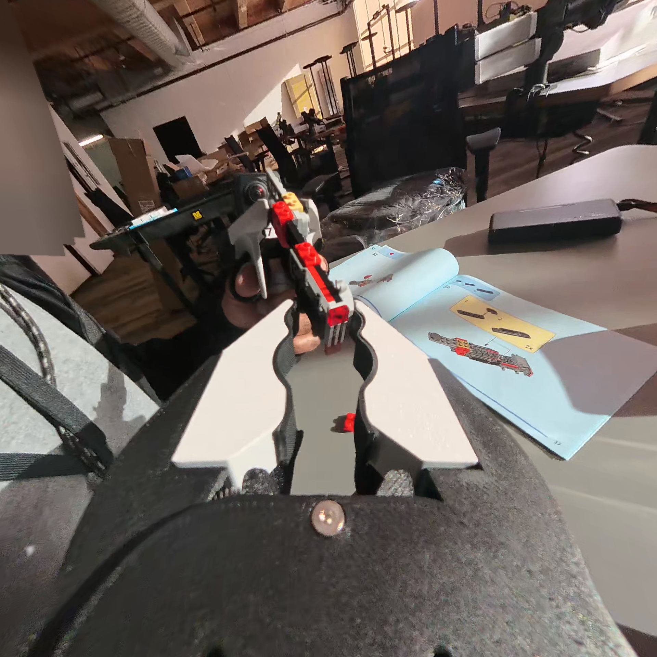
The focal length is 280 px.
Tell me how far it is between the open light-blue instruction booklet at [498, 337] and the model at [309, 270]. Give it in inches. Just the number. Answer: 8.5
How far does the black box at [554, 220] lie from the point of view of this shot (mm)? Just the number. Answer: 338
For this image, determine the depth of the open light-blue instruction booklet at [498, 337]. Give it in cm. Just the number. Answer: 26.4
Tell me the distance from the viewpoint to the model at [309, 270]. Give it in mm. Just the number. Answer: 138
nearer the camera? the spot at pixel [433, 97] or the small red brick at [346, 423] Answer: small red brick at [346, 423]
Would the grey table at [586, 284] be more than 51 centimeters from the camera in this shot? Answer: no
